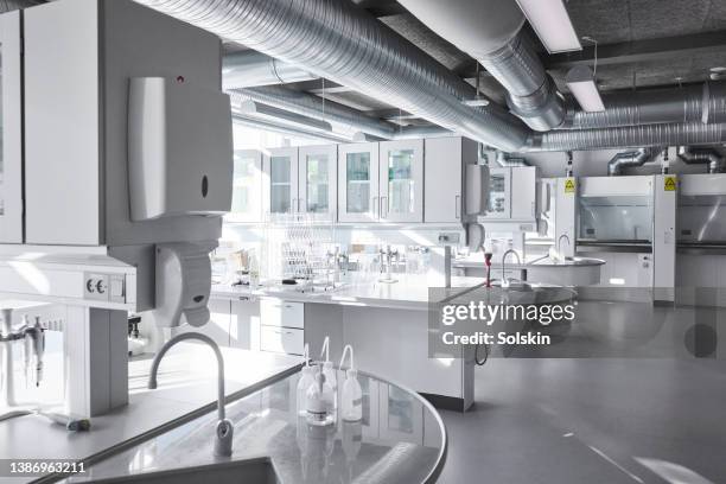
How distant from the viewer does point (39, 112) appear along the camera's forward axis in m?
1.75

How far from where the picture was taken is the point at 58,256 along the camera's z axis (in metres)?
1.80

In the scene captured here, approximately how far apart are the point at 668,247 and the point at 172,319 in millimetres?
9428

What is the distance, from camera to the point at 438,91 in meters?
4.98

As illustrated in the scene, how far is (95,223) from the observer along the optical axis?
164cm

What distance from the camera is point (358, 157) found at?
4789mm

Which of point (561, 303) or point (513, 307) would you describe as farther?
point (561, 303)

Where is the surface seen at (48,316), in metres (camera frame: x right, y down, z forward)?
(-1.76, 0.41, 3.11)

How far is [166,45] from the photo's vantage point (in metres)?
1.84

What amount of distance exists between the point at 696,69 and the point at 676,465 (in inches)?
213

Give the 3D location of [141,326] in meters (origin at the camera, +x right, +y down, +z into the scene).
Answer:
(-1.37, 0.53, 3.45)

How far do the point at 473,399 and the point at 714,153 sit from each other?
27.5 ft

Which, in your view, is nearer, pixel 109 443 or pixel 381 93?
pixel 109 443

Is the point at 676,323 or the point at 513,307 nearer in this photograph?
the point at 513,307

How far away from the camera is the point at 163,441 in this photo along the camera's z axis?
1729 millimetres

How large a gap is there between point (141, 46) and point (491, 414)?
11.9ft

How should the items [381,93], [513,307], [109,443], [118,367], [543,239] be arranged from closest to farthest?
[109,443]
[118,367]
[381,93]
[513,307]
[543,239]

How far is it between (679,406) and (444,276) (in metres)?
2.14

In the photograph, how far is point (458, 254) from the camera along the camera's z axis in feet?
27.6

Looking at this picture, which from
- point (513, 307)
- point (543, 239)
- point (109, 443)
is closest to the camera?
point (109, 443)

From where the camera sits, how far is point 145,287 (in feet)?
5.74

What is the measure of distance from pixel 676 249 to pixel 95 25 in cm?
1014

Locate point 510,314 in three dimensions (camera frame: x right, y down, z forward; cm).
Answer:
(170, 84, 641)
